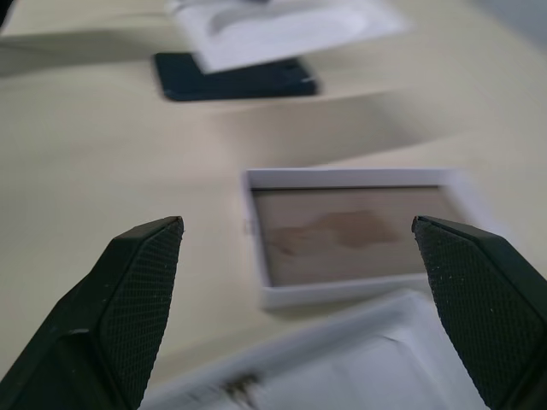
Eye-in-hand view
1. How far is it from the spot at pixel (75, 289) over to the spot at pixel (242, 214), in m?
0.162 metres
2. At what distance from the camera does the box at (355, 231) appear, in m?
0.228 metres
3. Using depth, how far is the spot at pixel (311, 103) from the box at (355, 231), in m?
0.158 metres
